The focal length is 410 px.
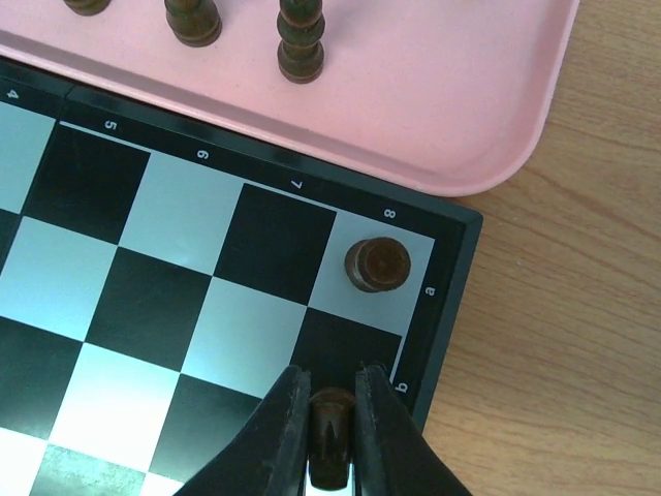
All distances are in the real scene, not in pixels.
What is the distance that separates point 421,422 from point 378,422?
7.0 centimetres

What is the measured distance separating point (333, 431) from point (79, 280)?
0.313ft

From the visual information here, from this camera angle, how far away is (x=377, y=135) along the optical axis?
14.7cm

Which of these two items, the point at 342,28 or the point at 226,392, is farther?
the point at 342,28

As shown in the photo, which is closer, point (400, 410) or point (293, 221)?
point (400, 410)

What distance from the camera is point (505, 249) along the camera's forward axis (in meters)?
0.15

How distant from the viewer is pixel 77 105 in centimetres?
13.1

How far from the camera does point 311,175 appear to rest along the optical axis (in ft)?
0.43

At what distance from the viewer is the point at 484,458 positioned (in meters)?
0.14

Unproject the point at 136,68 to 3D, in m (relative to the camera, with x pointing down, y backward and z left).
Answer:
(-0.065, -0.145, 0.071)

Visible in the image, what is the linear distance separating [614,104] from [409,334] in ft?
0.39

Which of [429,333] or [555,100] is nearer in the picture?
[429,333]

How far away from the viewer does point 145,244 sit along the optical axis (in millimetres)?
128

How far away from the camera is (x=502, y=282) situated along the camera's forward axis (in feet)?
0.48

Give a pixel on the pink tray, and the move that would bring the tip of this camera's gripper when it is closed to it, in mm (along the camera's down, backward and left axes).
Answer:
(465, 114), offset (-83, -53, -48)

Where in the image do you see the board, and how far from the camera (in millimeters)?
[124,258], 128 millimeters

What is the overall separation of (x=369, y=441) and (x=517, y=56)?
149 mm

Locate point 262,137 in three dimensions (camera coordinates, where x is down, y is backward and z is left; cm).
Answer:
(-3.6, -13.3, 2.2)

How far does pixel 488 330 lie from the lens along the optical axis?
14.6cm
